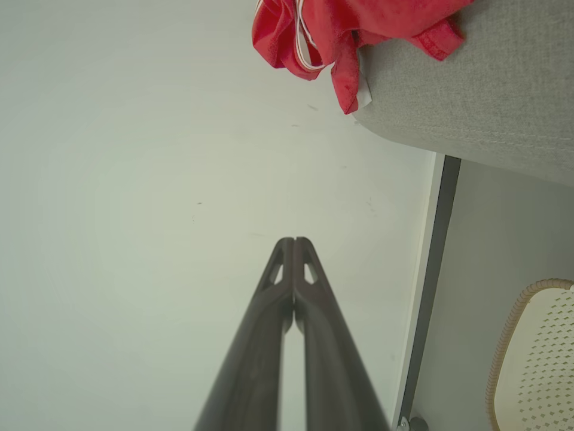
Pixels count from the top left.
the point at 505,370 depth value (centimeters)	39.6
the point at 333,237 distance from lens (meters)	0.692
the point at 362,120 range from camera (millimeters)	415
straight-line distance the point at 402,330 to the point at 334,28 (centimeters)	82.7
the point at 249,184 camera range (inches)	25.0
